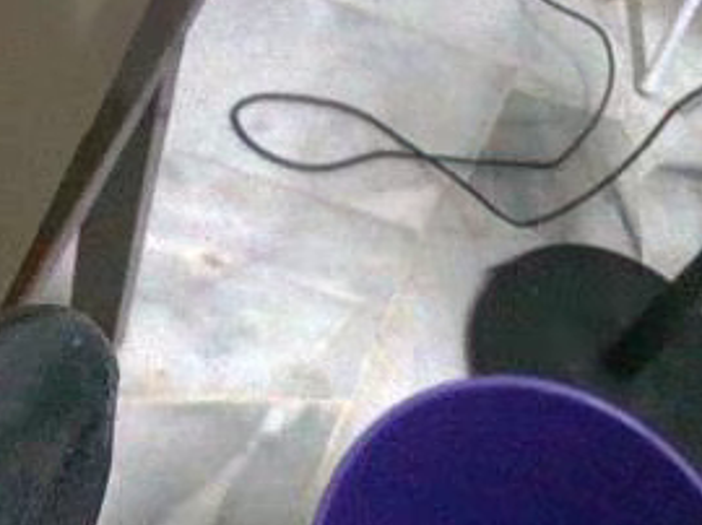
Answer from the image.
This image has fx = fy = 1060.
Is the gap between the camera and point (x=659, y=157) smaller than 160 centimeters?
yes

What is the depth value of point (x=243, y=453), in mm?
873 millimeters

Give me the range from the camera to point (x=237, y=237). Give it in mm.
990 millimeters

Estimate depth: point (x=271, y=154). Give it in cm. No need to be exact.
106 centimeters

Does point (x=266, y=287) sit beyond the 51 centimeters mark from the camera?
yes

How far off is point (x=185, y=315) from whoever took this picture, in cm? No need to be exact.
93 centimeters

